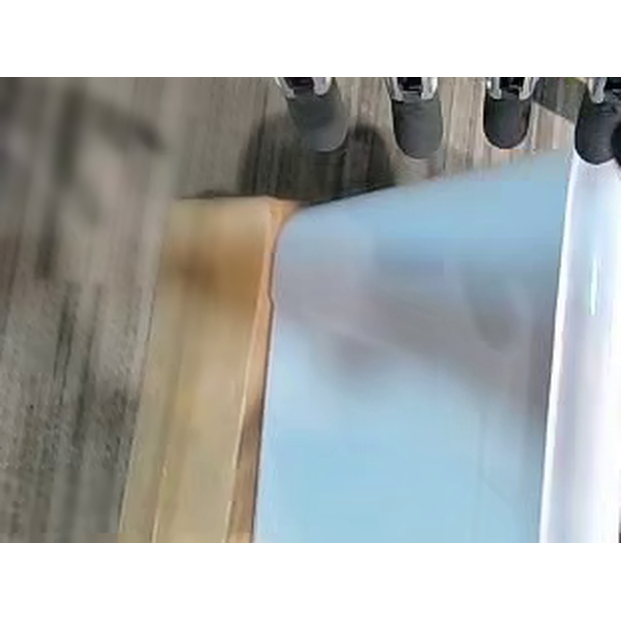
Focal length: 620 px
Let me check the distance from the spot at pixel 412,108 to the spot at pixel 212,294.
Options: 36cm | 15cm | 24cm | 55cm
36cm
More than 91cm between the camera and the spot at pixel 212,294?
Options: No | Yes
No
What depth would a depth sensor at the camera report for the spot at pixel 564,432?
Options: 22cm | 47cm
22cm
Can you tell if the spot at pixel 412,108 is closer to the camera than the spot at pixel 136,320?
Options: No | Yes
Yes
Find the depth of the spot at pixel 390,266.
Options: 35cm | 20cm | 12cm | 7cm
35cm
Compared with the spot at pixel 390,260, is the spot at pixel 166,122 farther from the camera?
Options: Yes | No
Yes
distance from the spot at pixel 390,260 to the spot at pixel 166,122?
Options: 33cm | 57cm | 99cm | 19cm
33cm
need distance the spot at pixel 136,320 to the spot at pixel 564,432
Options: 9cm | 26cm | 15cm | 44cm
44cm
